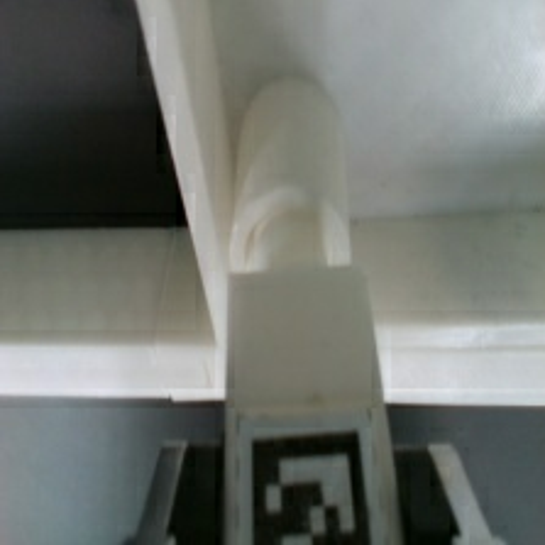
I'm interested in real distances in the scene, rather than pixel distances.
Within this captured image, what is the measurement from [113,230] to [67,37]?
4.8 centimetres

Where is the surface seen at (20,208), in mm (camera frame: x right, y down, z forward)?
(-97, -14, 150)

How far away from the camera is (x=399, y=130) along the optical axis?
0.120 metres

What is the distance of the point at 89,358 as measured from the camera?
5.51 inches

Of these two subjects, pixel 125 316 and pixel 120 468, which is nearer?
pixel 125 316

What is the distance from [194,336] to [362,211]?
6.5 centimetres

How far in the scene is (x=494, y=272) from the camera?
0.412 ft

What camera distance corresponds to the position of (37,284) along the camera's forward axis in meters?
0.146

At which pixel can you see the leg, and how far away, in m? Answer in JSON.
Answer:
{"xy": [292, 152], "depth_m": 0.091}

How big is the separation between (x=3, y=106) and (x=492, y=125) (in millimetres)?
156

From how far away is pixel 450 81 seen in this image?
0.364 feet

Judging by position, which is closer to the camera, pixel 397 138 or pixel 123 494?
pixel 397 138

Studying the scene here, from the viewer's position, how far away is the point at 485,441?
0.699ft

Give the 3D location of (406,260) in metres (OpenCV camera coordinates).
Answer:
(0.045, -0.002, 0.130)

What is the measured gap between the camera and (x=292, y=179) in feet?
0.288

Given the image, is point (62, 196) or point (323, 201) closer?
point (323, 201)

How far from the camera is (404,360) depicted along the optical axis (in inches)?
5.17

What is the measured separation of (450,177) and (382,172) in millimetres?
22
